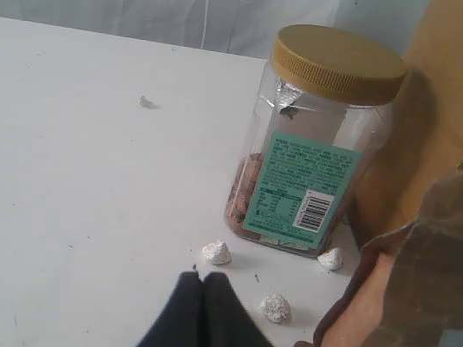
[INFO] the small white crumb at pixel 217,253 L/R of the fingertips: right
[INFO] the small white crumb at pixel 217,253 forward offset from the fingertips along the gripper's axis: 18.1 centimetres
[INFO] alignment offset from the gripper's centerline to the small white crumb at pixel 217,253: right by 1.3 centimetres, down by 8.5 centimetres
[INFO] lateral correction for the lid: right
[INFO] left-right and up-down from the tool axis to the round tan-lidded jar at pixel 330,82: right by 8.0 centimetres, up by 4.1 centimetres
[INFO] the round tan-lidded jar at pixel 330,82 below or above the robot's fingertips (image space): above
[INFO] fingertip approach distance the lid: 17.5 centimetres
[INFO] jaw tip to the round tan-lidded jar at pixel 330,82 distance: 19.1 centimetres
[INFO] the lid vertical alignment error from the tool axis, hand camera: up by 5.1 centimetres
